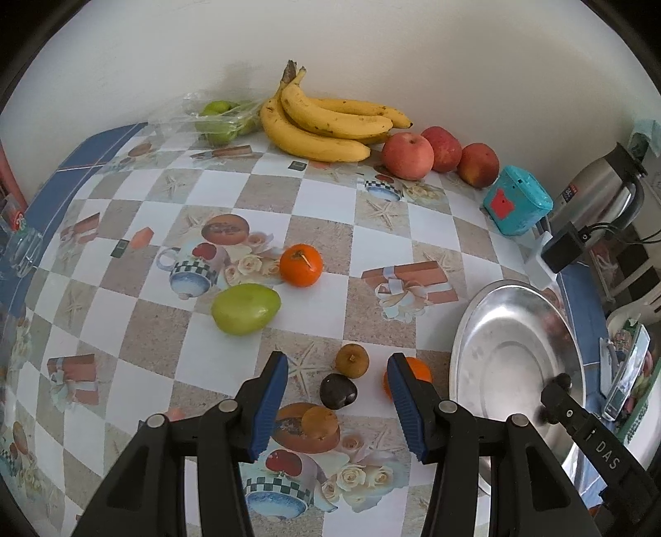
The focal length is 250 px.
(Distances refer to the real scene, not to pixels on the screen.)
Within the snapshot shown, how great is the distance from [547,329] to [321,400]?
0.290 metres

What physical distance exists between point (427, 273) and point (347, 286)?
8.9cm

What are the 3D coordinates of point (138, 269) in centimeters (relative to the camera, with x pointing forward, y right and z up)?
(20.4, -20.2, 2.2)

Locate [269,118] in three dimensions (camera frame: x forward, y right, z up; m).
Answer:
(0.285, -0.091, 0.239)

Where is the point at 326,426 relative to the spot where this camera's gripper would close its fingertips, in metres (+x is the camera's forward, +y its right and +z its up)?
(0.027, -0.006, -0.058)

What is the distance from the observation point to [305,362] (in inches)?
7.72

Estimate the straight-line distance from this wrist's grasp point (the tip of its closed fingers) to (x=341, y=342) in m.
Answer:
0.079

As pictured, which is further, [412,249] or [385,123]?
[385,123]

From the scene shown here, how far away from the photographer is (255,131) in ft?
1.100

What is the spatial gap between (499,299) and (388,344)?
13.8 centimetres

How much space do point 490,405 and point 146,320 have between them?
1.105ft

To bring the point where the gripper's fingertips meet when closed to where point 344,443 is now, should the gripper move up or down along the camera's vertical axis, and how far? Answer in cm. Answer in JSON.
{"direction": "down", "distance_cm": 8.2}

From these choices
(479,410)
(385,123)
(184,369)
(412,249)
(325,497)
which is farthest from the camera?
(385,123)

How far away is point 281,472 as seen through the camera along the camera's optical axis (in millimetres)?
150

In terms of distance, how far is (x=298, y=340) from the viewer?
0.666 ft

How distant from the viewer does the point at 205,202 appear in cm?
25.3

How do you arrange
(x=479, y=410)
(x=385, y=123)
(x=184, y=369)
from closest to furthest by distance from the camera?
1. (x=184, y=369)
2. (x=479, y=410)
3. (x=385, y=123)

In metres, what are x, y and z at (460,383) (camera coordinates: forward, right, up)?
(0.204, 0.115, -0.085)

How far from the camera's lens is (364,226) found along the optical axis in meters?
0.267

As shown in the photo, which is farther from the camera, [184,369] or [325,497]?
[184,369]

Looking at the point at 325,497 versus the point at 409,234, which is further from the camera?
the point at 409,234

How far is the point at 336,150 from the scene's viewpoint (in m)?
0.295

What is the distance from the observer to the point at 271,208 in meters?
0.259

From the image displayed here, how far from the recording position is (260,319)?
0.180m

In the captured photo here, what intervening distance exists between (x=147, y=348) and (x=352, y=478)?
201 mm

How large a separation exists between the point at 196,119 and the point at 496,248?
0.458m

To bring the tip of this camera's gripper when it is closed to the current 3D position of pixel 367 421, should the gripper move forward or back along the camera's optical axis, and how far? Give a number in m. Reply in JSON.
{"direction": "forward", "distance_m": 0.050}
